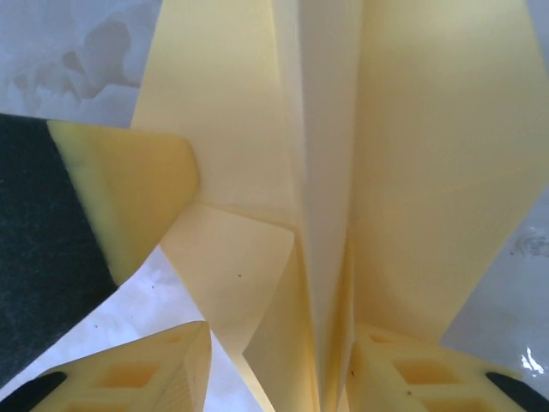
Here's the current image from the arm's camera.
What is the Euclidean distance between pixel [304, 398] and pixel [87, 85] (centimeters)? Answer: It comes to 14.3 centimeters.
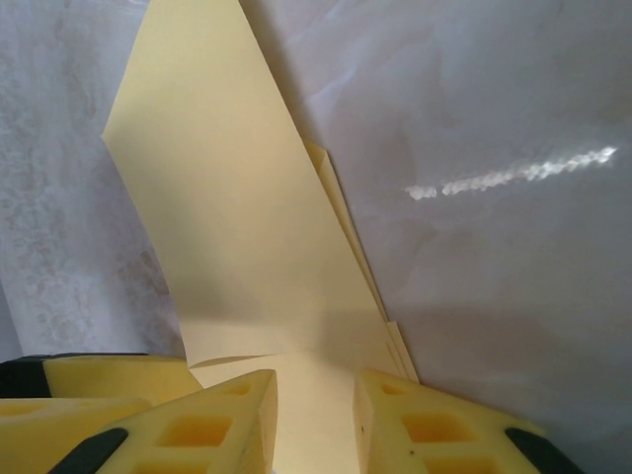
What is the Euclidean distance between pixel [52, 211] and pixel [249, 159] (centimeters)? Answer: It comes to 21.1 centimeters.
